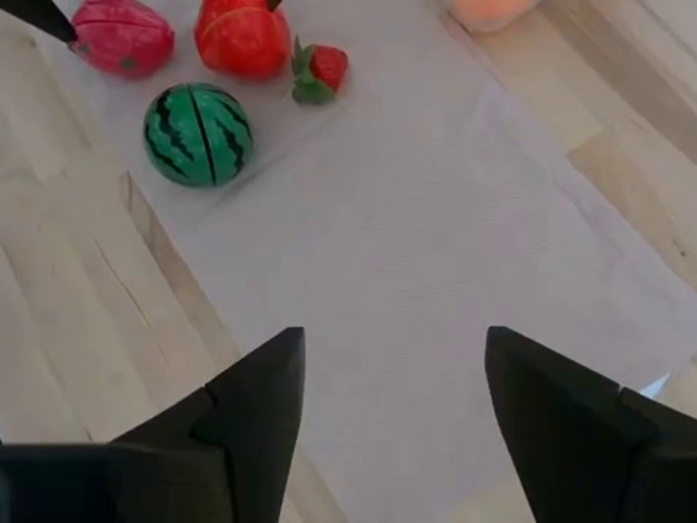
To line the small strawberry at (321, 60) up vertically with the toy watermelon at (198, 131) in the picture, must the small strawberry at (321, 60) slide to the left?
Yes
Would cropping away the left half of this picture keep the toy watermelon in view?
No
